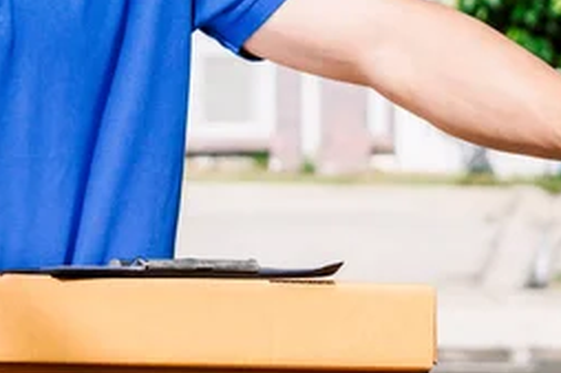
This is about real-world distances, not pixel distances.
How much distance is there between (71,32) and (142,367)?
61 cm

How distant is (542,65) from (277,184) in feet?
114

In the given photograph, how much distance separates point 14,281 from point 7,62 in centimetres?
55

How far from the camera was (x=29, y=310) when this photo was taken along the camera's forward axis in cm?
321

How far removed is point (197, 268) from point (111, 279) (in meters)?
0.10

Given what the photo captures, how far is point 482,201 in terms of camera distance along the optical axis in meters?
34.3

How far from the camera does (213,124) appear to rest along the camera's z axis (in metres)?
43.7

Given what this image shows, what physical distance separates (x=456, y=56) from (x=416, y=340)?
598 mm

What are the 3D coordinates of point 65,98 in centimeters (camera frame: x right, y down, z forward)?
(-24, -10, 373)

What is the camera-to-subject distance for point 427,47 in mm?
3847

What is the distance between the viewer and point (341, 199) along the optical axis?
34.3 metres

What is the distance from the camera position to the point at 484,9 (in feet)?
145

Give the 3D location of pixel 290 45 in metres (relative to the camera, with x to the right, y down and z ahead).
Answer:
(0.01, -0.16, 3.97)

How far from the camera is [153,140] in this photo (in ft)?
12.6

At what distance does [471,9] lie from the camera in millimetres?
44443

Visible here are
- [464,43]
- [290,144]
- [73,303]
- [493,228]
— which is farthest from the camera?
[290,144]

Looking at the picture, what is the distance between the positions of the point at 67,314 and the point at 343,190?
110 ft

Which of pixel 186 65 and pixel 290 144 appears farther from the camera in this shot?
pixel 290 144

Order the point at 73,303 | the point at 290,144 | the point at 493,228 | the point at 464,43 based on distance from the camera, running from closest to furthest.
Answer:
the point at 73,303
the point at 464,43
the point at 493,228
the point at 290,144

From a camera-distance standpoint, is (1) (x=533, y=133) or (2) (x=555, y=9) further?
(2) (x=555, y=9)

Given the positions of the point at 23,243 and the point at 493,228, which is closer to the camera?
the point at 23,243

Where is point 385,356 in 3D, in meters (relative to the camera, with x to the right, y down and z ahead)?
(0.10, 0.17, 3.31)

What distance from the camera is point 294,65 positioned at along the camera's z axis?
158 inches
